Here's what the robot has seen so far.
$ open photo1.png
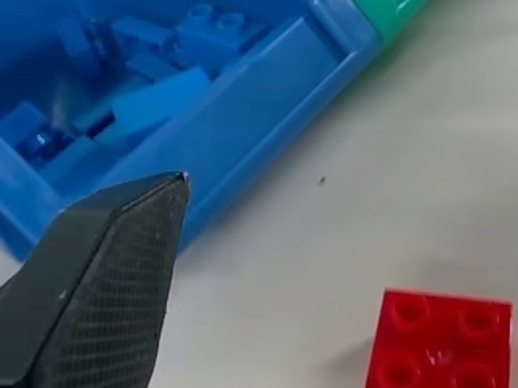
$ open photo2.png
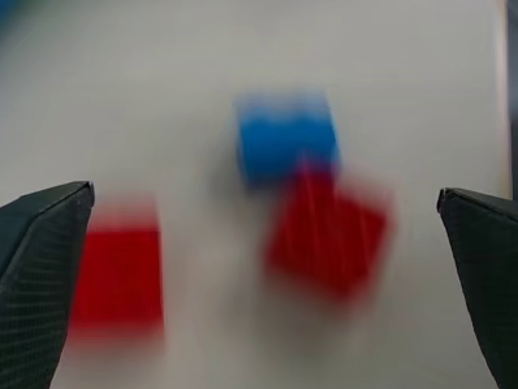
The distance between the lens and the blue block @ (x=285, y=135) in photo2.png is 17.5 cm.
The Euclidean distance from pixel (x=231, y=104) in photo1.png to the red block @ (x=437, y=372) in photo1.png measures 9.2 cm.
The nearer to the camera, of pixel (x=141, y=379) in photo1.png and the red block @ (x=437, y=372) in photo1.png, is pixel (x=141, y=379) in photo1.png.
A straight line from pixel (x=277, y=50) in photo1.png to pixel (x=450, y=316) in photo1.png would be 9.4 cm long.
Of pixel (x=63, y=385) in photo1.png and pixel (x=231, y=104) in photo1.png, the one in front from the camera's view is pixel (x=63, y=385) in photo1.png.
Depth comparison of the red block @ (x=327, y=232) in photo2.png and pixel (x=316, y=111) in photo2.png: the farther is pixel (x=316, y=111) in photo2.png.
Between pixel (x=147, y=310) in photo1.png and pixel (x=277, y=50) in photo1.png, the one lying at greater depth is pixel (x=277, y=50) in photo1.png.
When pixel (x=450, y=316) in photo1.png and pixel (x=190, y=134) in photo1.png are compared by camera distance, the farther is pixel (x=190, y=134) in photo1.png.
